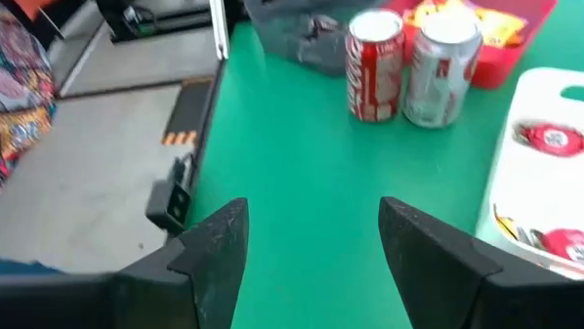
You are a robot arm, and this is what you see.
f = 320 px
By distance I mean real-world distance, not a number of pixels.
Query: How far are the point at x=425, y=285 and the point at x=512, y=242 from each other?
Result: 20.4 centimeters
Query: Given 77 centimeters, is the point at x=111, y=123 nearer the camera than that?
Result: no
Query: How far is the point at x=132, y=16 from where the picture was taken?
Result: 65.2 centimeters
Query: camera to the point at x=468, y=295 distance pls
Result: 6.5 centimeters
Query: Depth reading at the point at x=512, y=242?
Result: 23.6 centimeters
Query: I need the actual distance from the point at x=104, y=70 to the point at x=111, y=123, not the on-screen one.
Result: 65.5 centimeters
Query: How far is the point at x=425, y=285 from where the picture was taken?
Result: 8.0 centimeters
